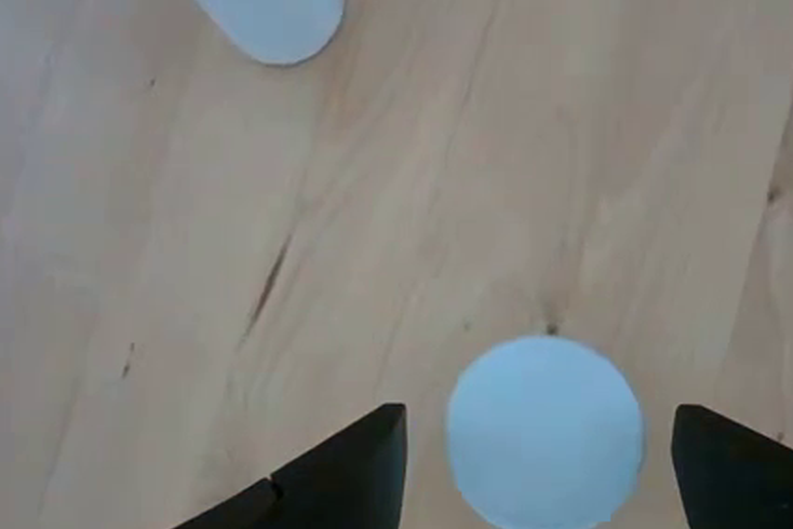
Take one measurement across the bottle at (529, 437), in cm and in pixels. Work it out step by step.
Real size ≈ 3.3 cm
Endpoints: (447, 437), (643, 437)
Size in the image = 643 − 447 = 196 px
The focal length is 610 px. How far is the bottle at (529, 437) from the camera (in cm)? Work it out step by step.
Depth = focal length × real size / size in the image = 610 × 3.3 / 196 = 10.3 cm
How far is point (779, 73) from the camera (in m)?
0.174
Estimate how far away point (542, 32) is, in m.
0.183
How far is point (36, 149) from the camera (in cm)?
19.9
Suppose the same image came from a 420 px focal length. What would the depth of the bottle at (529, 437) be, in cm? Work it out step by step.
Depth = focal length × real size / size in the image = 420 × 3.3 / 196 = 7.1 cm
